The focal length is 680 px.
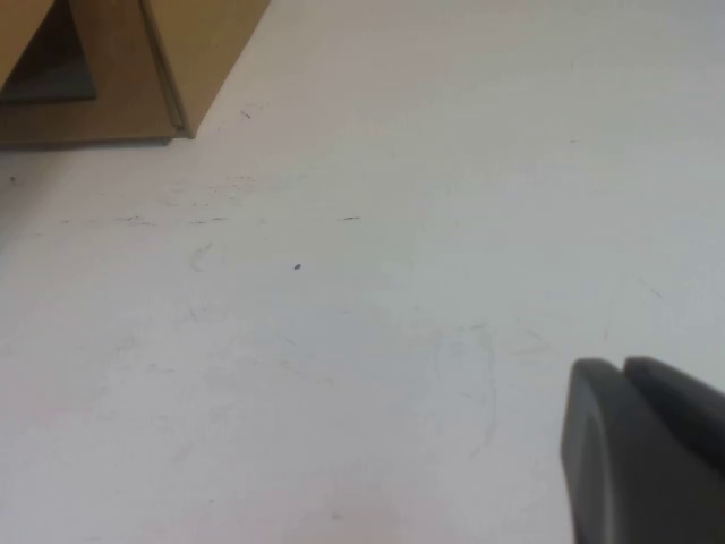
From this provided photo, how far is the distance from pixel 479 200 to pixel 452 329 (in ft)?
0.335

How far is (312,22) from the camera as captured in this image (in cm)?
62.2

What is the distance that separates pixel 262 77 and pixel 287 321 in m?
0.283

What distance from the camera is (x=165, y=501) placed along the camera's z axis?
265 millimetres

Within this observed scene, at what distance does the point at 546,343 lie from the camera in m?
0.300

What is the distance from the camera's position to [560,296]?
0.321 m

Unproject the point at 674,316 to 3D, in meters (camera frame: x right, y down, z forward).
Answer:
(0.141, 0.016, 0.303)

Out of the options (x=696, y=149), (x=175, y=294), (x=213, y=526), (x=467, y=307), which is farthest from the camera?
(x=696, y=149)

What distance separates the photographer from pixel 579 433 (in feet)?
0.354

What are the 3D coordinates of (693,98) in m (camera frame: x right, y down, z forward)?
(0.217, -0.116, 0.440)

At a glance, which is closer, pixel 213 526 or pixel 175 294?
pixel 213 526

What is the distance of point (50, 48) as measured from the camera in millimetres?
447

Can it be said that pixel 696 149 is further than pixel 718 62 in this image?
No

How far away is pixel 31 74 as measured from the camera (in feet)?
1.517

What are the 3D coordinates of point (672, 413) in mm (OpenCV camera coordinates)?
(44, 18, 95)

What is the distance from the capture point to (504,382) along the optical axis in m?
0.287

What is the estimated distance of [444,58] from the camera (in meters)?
0.531

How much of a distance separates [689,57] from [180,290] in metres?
0.383

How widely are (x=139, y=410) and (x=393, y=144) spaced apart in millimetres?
237

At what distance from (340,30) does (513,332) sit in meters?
0.388

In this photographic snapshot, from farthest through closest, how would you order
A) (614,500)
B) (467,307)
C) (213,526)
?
1. (467,307)
2. (213,526)
3. (614,500)

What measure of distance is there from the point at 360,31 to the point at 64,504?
457 millimetres
